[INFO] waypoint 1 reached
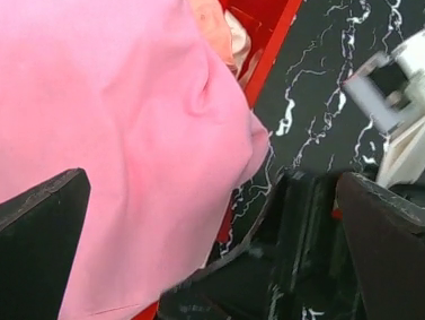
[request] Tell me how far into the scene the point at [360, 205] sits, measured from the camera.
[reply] 13.3 cm
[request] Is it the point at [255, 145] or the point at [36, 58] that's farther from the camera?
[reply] The point at [255, 145]
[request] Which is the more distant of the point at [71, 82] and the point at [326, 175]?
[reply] The point at [71, 82]
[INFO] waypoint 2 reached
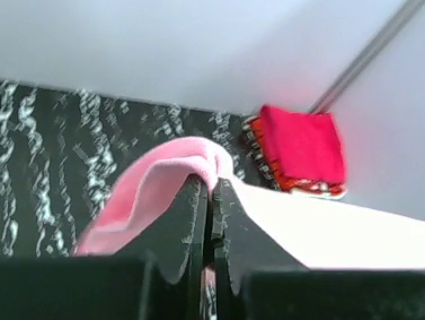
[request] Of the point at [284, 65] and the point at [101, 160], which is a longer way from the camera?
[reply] The point at [284, 65]
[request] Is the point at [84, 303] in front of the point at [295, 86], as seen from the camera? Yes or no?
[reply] Yes
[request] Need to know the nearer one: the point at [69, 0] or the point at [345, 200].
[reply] The point at [69, 0]
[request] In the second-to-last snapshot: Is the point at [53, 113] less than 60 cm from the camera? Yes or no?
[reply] Yes
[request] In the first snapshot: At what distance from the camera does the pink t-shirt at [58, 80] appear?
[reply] 28.2 cm
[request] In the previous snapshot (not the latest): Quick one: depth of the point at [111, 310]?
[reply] 26.8 cm
